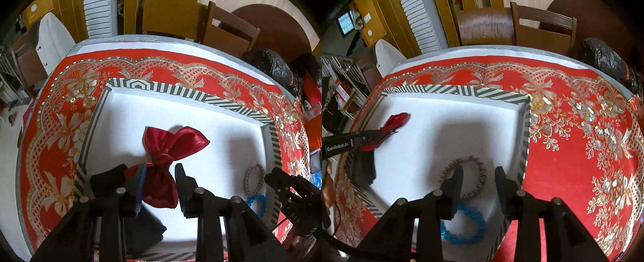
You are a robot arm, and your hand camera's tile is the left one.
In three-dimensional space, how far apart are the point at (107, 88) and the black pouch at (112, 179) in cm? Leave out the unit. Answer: 12.2
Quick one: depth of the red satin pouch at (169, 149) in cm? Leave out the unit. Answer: 15.2
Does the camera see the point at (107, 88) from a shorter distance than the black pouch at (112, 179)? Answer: nope
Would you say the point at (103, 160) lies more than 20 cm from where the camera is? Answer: nope
